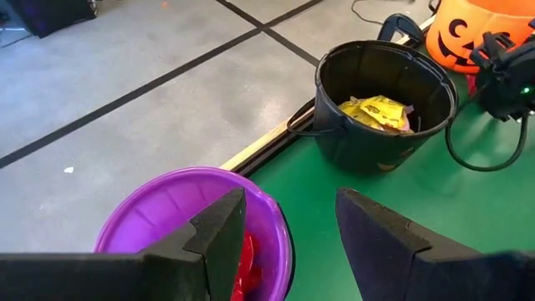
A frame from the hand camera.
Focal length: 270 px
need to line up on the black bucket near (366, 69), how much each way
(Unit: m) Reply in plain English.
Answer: Adjust 0.140 m to the right and 0.034 m up.
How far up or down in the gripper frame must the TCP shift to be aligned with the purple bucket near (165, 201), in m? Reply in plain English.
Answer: Nudge it 0.088 m down.
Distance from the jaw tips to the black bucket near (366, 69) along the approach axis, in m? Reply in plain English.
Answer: About 0.342 m, forward only.
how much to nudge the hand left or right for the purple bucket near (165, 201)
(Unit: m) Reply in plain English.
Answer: That's 0.118 m to the left.
